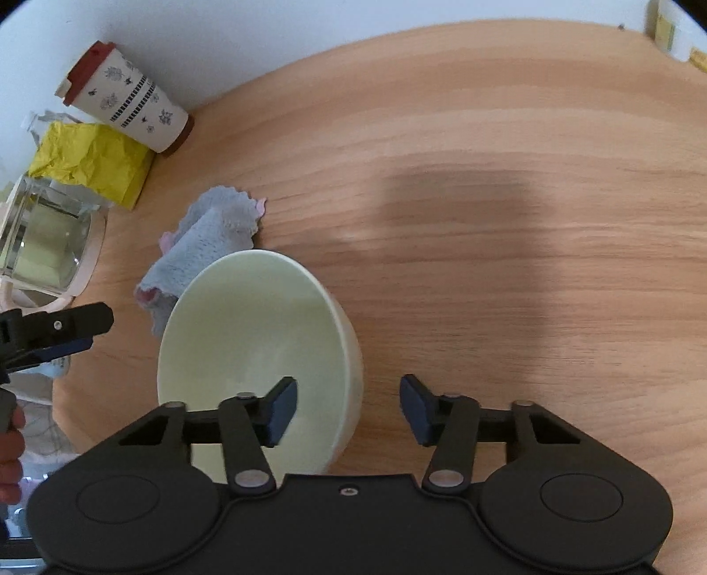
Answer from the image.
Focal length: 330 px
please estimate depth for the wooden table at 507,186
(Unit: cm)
17.8
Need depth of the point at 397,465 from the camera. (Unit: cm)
16.7
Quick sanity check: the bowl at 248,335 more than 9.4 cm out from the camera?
Yes.
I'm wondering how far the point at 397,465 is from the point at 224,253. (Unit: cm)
16.1
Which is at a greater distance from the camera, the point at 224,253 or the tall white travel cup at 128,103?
tall white travel cup at 128,103
